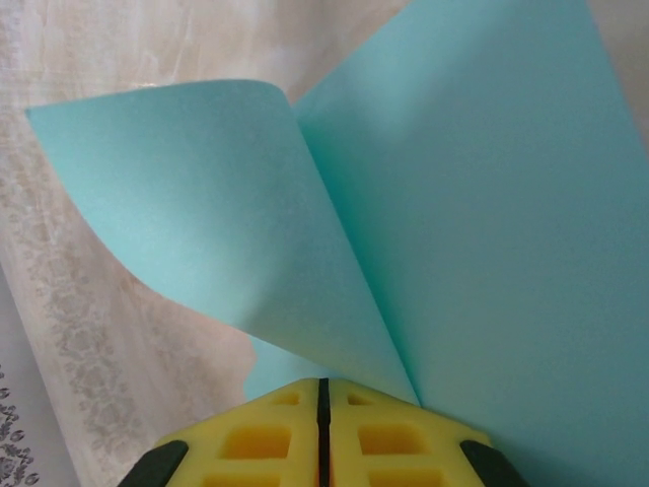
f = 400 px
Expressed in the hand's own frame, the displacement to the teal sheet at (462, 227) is 2.1 cm to the right, 4.8 cm up and 1.2 cm back.
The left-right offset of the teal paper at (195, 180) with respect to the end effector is 1.9 cm to the left.
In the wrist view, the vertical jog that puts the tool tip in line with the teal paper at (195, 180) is 5.6 cm up.
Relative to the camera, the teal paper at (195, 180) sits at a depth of 5.7 cm.
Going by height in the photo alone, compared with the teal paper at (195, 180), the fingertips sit lower.
